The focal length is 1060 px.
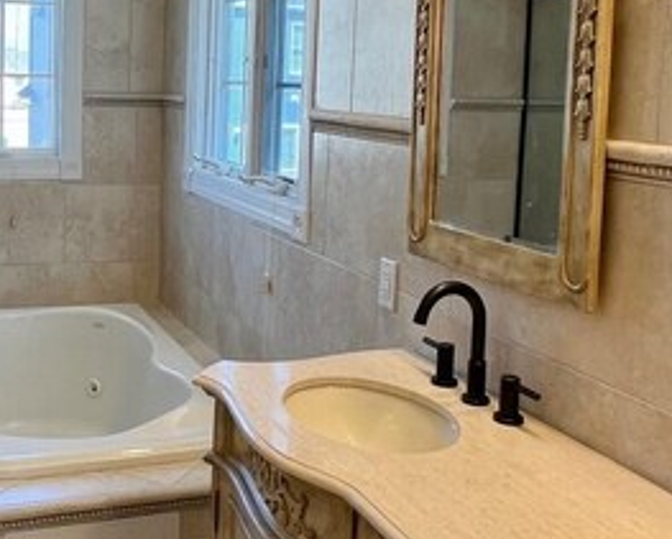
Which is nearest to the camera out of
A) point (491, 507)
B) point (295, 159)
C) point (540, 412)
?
point (491, 507)

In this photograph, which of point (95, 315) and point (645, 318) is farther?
point (95, 315)

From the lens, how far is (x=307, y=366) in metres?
2.12

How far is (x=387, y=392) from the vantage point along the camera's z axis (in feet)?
6.82

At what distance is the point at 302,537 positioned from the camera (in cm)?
163

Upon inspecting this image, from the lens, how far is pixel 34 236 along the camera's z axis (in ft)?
13.7

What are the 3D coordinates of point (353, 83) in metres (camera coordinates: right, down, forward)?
(0.04, -0.46, 2.64)

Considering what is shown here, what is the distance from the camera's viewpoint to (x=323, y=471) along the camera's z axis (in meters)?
1.56

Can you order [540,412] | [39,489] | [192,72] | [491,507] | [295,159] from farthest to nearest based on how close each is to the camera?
[192,72] → [295,159] → [39,489] → [540,412] → [491,507]

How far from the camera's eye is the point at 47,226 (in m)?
4.19

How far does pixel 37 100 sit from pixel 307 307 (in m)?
1.86

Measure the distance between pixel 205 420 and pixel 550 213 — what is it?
132 centimetres

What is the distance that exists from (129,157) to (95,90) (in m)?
0.30

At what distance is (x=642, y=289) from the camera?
1.72 meters

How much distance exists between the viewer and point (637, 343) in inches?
68.1

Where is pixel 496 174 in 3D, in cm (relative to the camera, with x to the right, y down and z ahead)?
(30, -18, 205)

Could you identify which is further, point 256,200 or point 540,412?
point 256,200

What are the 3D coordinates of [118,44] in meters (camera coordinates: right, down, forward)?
(-0.88, -0.91, 4.19)

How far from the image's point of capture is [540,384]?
76.6 inches

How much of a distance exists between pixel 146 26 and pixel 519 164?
8.58 feet

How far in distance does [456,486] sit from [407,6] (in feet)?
4.01

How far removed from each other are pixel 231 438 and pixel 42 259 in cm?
247

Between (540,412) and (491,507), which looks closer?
(491,507)
